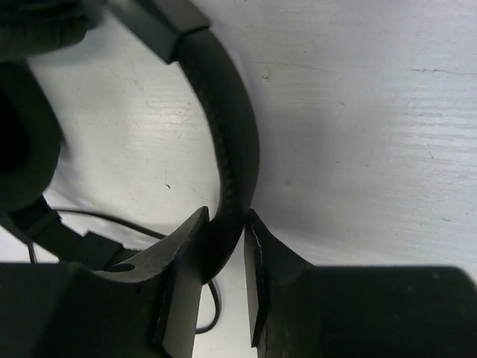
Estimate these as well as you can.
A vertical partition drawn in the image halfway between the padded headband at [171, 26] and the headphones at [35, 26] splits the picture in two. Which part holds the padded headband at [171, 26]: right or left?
right
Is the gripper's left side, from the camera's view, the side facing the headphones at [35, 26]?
yes
